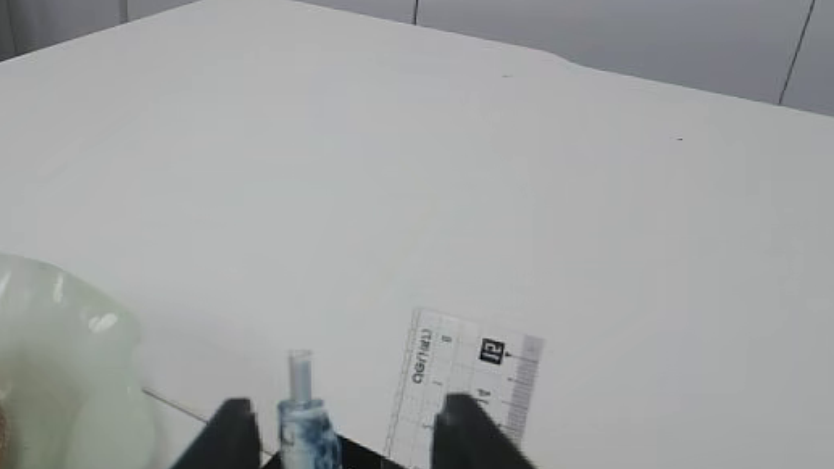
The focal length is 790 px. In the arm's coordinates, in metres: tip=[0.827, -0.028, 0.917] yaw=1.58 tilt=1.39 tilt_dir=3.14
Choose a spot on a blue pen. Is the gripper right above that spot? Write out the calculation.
Blue pen: at (308, 445)
Spot straight below the gripper: below the picture
Offset right in the picture ≈ -0.004 m
Offset up in the picture ≈ 0.034 m
Picture right, in the arm's axes = (cos(yaw), sin(yaw)) = (cos(1.58), sin(1.58)) = (-0.009, 1.000)
Picture up, in the arm's axes = (-sin(yaw), cos(yaw)) = (-1.000, -0.009)
Move = offset right · picture right + offset up · picture up = -0.004 · (-0.009, 1.000) + 0.034 · (-1.000, -0.009) = (-0.034, -0.004) m
Goal = tip + move = (0.827, -0.028) + (-0.034, -0.004) = (0.793, -0.032) m
Distance to move = √((-0.034)² + (-0.004)²) = 0.034 m
Lined up (within 0.02 m)? 0.034 ≥ 0.02, so no
